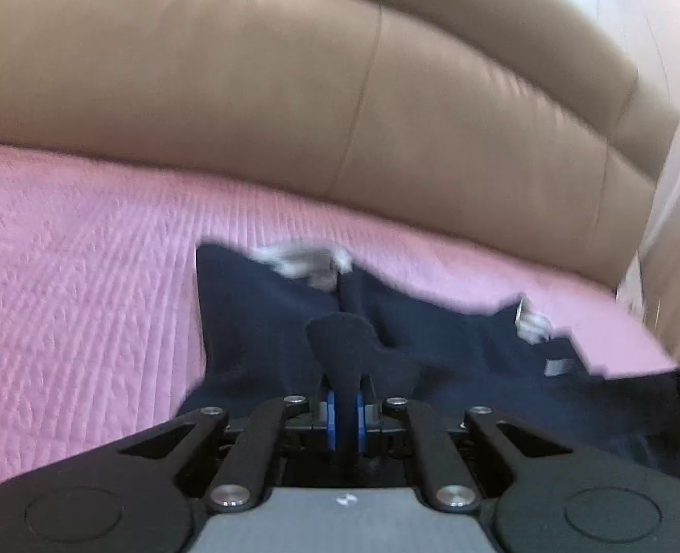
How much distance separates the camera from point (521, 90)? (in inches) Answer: ~23.9 in
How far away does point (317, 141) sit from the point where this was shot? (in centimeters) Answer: ~53.6 cm
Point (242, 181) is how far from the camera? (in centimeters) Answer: ~54.9 cm
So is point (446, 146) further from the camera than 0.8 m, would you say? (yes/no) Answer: no
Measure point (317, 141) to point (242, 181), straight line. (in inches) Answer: ~4.9 in
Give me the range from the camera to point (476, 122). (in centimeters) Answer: ~58.2 cm
